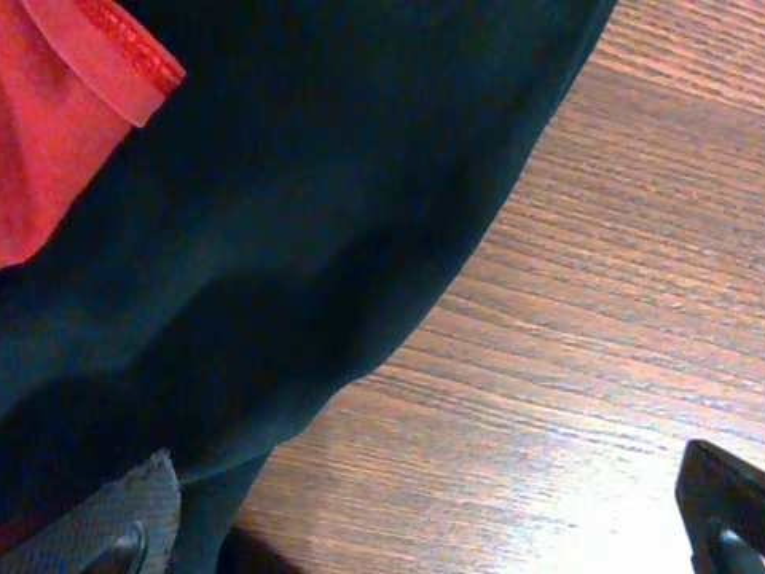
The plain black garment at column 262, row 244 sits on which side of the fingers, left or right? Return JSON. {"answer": "left"}
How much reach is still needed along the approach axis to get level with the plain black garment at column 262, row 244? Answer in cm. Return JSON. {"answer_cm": 5.0}
